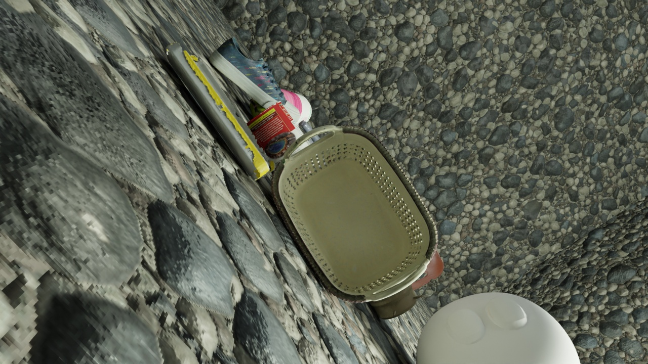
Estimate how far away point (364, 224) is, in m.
0.625
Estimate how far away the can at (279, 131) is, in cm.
85.1
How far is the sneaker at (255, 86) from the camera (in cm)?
102.3
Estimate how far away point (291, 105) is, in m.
1.132
